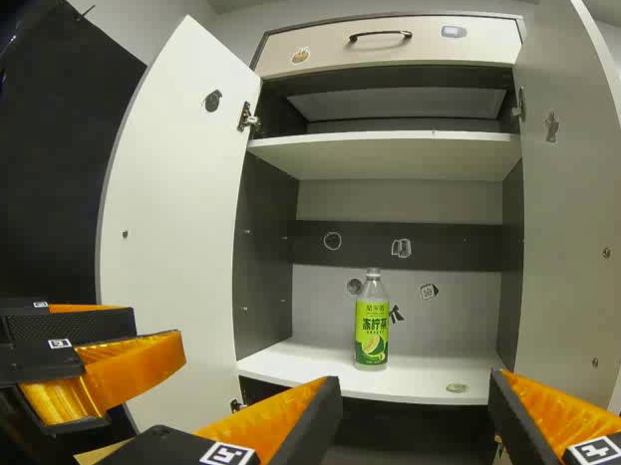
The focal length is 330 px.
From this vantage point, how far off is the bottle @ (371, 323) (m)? Approximately 0.520 meters
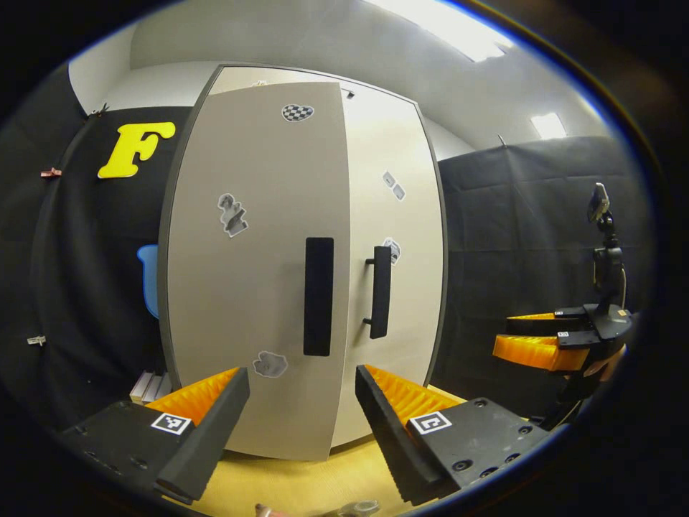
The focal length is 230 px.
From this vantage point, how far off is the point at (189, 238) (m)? Approximately 0.252 meters
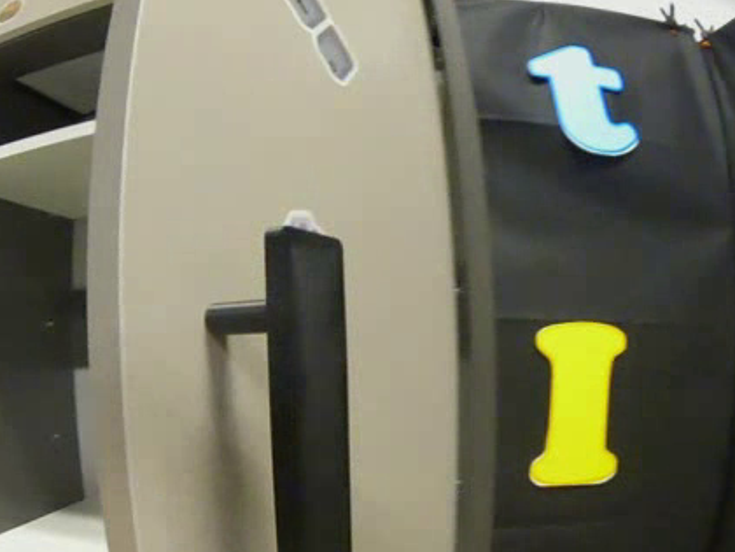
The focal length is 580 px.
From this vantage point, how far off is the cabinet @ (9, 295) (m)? Approximately 0.541 meters
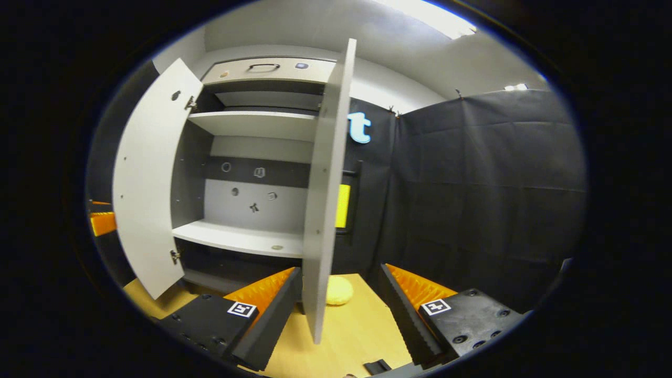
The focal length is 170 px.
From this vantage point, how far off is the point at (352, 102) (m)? Approximately 1.062 meters
